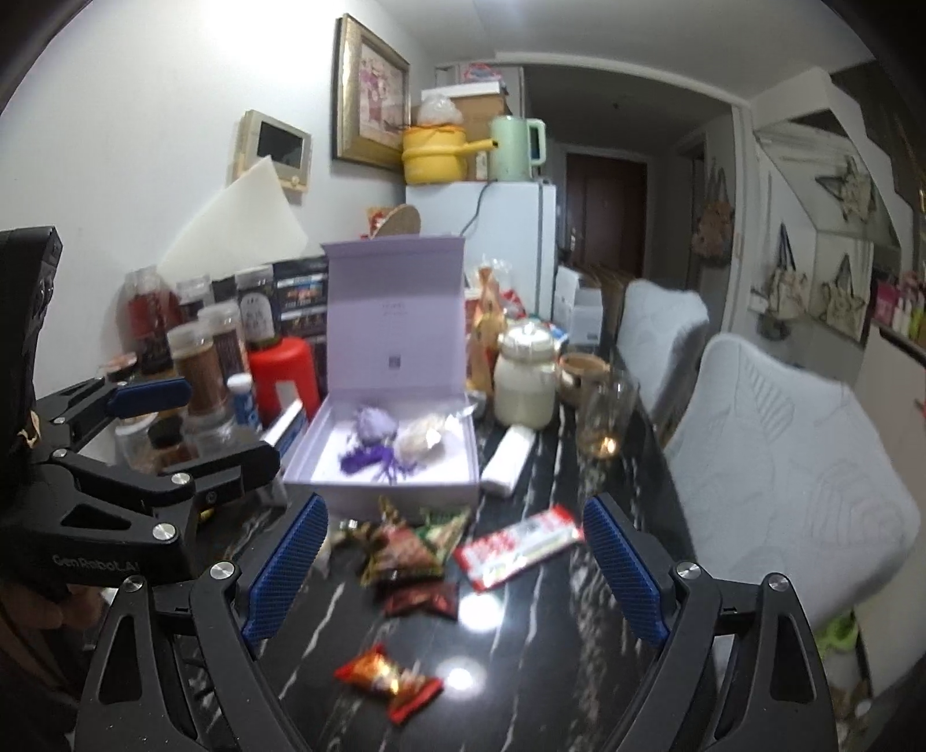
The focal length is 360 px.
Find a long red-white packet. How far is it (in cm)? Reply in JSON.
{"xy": [506, 552], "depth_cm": 33.6}
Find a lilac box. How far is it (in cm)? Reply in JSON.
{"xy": [397, 327], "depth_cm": 54.7}
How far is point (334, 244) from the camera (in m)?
0.49
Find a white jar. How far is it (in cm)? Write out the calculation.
Position in the image: (525, 369)
Edges: (525, 323), (525, 426)
Size in the image = 426 - 323 = 103 px
Real size ≈ 15.3 cm
Distance = focal length * real size / size in the image = 360 * 15.3 / 103 = 53.5 cm
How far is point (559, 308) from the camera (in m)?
1.01
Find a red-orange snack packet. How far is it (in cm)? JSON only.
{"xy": [371, 672], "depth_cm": 19.9}
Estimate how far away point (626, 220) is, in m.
3.23
